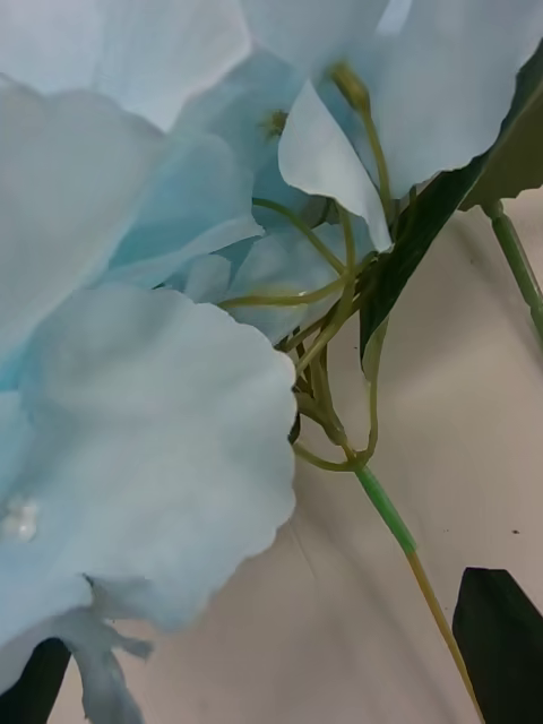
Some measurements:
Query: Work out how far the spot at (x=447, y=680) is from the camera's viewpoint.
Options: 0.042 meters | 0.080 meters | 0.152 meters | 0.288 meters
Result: 0.152 meters
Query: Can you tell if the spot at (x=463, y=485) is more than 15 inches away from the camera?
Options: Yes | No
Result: No
